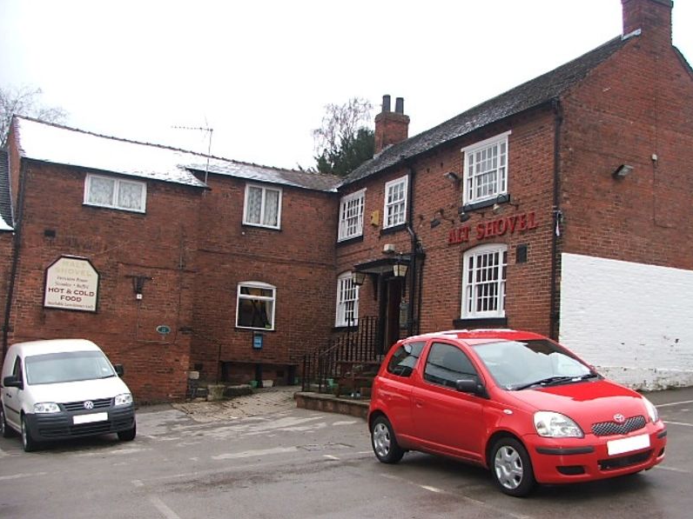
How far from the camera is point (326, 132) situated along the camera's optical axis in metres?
46.2

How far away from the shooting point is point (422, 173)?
18374mm

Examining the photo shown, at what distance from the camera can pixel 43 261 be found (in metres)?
17.4

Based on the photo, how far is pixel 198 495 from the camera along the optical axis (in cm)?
780

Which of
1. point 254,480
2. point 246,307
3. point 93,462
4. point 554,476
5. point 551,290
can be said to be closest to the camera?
point 554,476

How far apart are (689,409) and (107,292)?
13367 mm

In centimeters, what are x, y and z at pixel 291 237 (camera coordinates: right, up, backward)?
(-171, 67, -2200)

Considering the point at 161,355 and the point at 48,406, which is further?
the point at 161,355

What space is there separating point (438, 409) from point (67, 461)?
20.0ft

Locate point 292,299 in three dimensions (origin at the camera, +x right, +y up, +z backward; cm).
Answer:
(-166, -122, -2178)

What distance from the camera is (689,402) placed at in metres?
13.0

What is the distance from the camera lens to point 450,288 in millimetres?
16532

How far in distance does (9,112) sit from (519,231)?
32227 mm

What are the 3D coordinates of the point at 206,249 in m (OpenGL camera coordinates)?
(-4.07, 0.30, -20.77)

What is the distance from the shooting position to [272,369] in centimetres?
2127

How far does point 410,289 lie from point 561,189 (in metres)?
5.22

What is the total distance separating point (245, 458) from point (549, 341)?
15.3ft

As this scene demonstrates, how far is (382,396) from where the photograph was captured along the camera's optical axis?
9220 mm

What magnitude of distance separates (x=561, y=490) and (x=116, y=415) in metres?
7.91

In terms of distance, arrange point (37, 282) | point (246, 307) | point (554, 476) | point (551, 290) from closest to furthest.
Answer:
point (554, 476) → point (551, 290) → point (37, 282) → point (246, 307)

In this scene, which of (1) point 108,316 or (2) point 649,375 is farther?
(1) point 108,316

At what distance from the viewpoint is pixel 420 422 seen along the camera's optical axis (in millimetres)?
8353

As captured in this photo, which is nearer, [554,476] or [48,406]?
[554,476]
